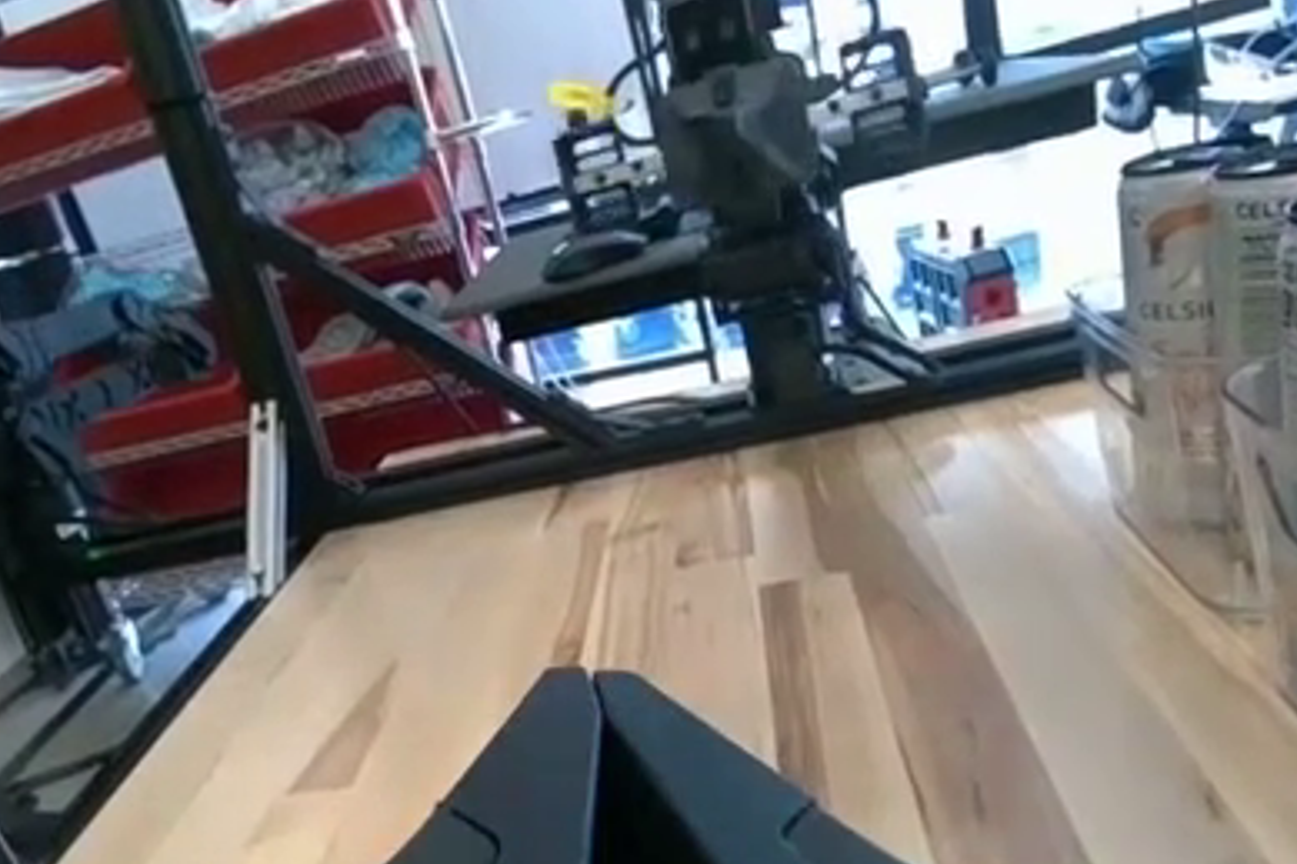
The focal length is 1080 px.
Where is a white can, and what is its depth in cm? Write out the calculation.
Pixel: (1165, 211)
Edge pixels: (1158, 519), (1185, 147)
Size in pixels = sqrt((1185 - 1158)**2 + (519 - 147)**2) = 373 px
Physical size ~ 15.4 cm
Depth = focal length * physical size / size in pixels = 1080 * 15.4 / 373 = 44.6 cm
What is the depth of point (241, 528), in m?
0.861
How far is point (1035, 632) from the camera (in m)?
0.432
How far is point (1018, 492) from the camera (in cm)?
54.4
